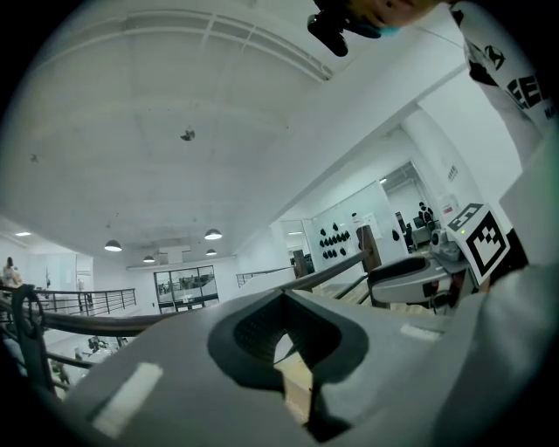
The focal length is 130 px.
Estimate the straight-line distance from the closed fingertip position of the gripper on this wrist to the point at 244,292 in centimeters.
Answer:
212.6

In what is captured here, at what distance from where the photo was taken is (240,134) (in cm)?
221.5

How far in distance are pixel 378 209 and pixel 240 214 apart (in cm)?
412.2

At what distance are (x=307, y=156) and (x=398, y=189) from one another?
390.0 centimetres

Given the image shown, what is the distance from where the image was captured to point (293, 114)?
2066mm

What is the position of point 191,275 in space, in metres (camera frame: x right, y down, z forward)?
(-4.041, 2.267, 5.099)

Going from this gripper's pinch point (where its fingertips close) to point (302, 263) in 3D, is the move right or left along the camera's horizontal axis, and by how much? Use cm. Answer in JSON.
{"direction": "right", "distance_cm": 40.9}

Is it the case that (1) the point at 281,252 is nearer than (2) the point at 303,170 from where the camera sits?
No

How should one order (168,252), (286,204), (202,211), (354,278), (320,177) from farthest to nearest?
(168,252)
(202,211)
(354,278)
(286,204)
(320,177)

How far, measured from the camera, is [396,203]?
11.875ft

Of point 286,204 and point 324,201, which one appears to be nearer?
point 286,204

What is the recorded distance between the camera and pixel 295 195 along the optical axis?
2219mm

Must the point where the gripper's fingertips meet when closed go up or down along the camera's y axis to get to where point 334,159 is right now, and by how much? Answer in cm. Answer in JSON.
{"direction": "up", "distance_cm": 91.8}

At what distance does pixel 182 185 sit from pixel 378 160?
4858 mm

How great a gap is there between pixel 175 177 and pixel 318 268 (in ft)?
15.628

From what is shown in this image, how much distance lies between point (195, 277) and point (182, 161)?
16.567 feet

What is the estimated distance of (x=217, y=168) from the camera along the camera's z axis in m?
2.807

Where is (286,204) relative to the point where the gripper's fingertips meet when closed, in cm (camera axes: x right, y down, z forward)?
(10.5, -44.8, 235.0)

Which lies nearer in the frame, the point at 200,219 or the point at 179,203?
the point at 179,203

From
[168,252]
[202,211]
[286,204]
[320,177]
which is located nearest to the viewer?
[320,177]

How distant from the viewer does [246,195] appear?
3911 mm

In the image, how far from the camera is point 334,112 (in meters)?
1.414

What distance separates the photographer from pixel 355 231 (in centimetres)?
329.0

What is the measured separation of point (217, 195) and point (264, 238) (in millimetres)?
1919

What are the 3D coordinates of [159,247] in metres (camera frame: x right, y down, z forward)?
(-5.107, 0.925, 4.340)

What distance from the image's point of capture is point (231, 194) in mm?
3751

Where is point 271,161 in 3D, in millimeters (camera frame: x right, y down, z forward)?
(-216, -1419, 2754)
